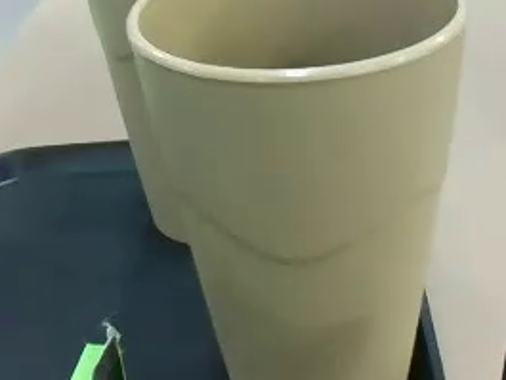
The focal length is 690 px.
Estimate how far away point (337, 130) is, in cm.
14.3
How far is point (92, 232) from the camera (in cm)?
34.7
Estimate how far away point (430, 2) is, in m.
0.18
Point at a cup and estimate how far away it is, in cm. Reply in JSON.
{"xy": [304, 233], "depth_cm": 16.2}
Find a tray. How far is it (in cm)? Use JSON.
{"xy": [37, 247], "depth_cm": 33.9}
